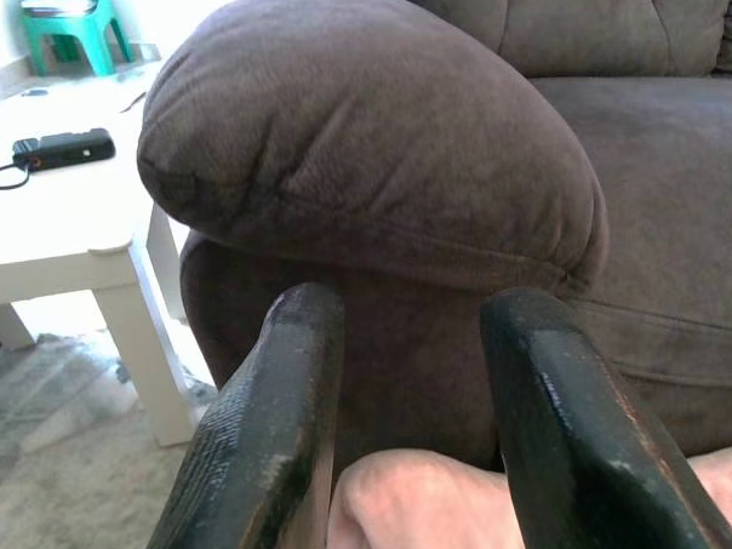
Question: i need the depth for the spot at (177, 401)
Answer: about 0.646 m

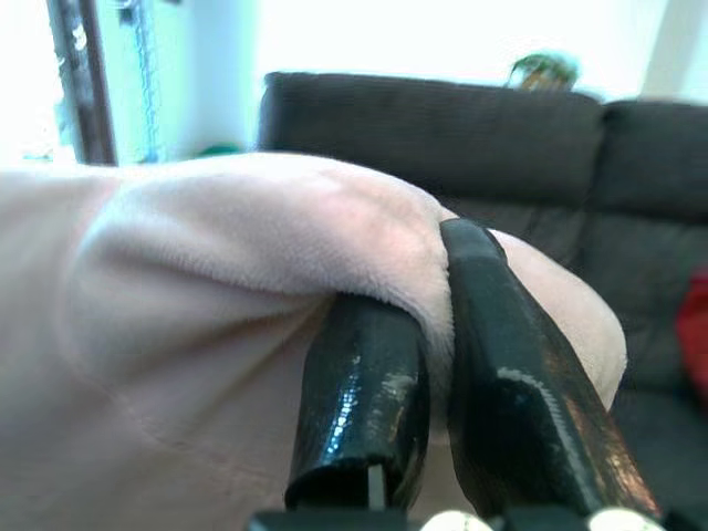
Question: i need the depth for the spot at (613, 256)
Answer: about 0.820 m

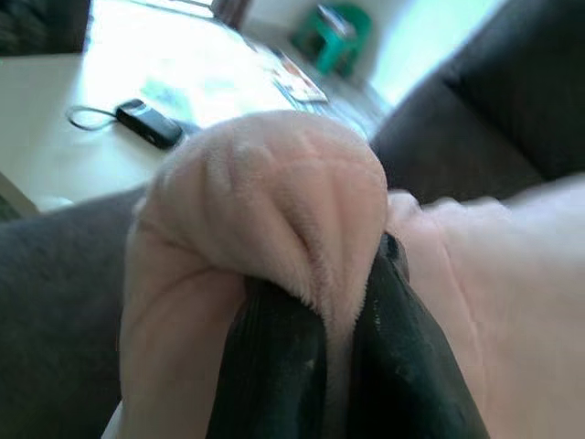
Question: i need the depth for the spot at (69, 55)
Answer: about 0.801 m

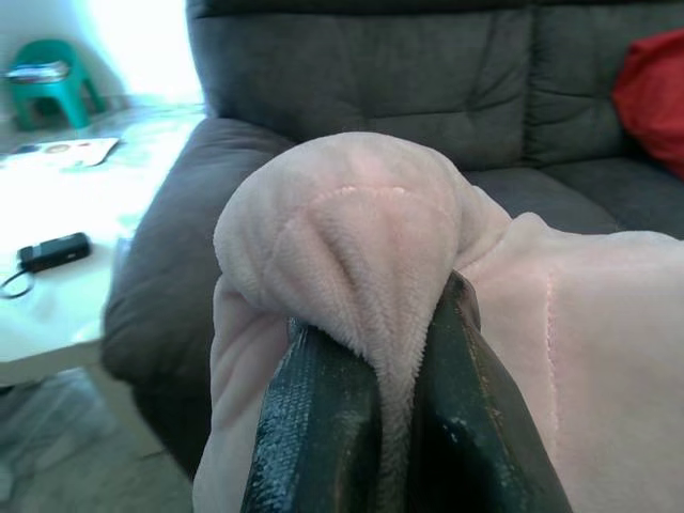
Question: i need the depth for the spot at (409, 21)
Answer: about 0.819 m

